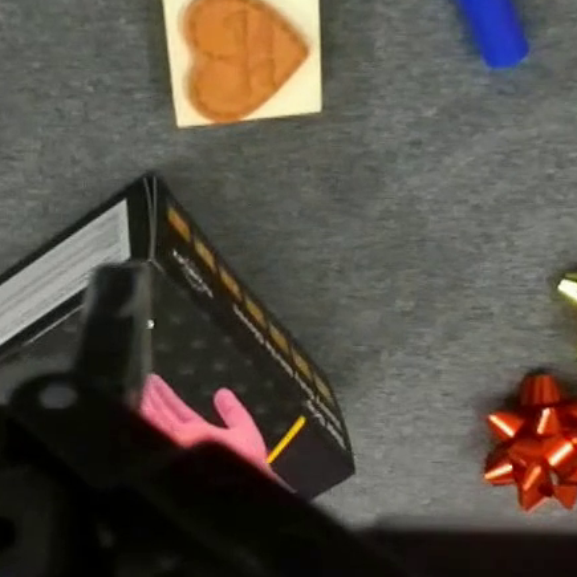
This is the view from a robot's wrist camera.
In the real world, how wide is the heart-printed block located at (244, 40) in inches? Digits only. 1.7
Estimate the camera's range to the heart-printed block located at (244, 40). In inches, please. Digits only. 12.9
